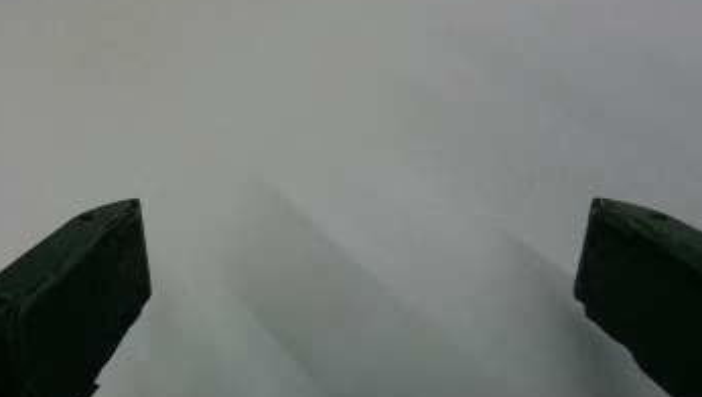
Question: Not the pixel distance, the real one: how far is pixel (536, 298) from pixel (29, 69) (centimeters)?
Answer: Around 19.8 cm.

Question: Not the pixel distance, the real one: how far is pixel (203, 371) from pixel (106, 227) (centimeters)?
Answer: Around 5.3 cm.

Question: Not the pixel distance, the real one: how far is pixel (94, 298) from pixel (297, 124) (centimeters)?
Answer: Around 8.5 cm.

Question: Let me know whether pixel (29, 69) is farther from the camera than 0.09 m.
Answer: Yes.

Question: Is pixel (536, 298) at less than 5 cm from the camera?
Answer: No.

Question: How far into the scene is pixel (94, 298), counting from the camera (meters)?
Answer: Around 0.070 m.

